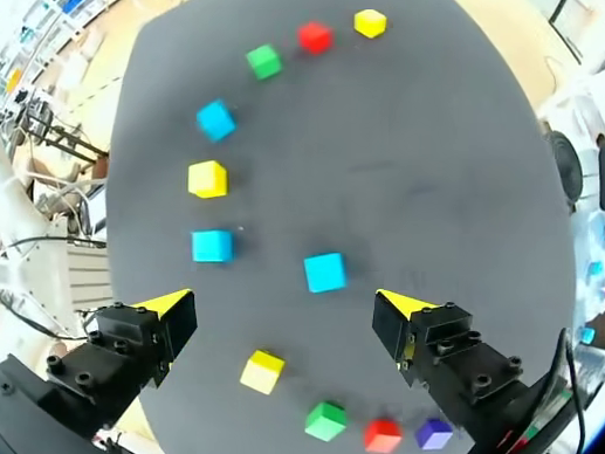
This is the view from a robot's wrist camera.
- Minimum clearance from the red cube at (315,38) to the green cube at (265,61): 40 mm
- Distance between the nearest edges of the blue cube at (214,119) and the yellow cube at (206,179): 36 mm
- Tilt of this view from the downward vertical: 9°
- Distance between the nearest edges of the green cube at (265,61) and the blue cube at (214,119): 58 mm
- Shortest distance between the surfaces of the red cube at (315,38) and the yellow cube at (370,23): 46 mm
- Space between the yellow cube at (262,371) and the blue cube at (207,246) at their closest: 97 mm
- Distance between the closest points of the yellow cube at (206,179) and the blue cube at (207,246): 39 mm
